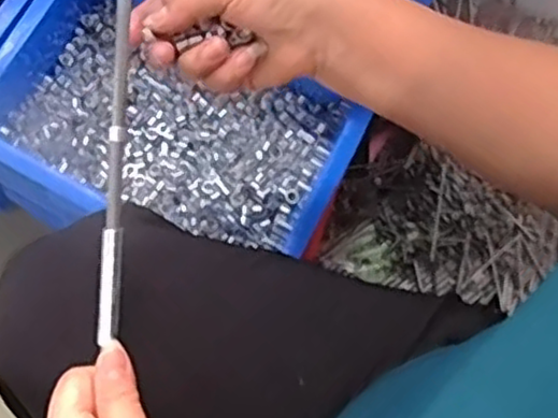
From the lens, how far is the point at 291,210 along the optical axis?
0.67 m

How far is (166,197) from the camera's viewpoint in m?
0.68

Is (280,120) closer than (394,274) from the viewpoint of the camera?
Yes

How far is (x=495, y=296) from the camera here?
2.637ft

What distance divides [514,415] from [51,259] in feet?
0.98

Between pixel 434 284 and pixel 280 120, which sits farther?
pixel 434 284

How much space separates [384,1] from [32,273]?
27.0cm

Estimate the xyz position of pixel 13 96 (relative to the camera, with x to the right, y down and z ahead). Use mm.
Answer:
(-249, -105, 671)

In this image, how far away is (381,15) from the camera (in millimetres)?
422

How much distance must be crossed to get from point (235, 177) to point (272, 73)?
0.750ft

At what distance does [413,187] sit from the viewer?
32.12 inches

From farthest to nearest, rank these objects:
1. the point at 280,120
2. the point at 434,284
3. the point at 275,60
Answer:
the point at 434,284 → the point at 280,120 → the point at 275,60

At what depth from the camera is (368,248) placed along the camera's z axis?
813mm

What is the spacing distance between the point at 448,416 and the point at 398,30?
22.1cm

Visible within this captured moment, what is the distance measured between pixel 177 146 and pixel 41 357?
292mm

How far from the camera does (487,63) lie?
414 millimetres

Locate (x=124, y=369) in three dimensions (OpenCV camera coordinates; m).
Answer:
(-0.087, 0.087, 0.423)

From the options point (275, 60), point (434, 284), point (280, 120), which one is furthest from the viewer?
point (434, 284)

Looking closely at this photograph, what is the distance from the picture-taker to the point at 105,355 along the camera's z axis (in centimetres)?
42.3

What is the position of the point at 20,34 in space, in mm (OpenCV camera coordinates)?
(-223, -150, 613)

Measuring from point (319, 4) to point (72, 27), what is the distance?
0.37 meters

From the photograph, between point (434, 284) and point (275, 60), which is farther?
point (434, 284)

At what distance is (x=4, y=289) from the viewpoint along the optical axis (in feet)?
1.55
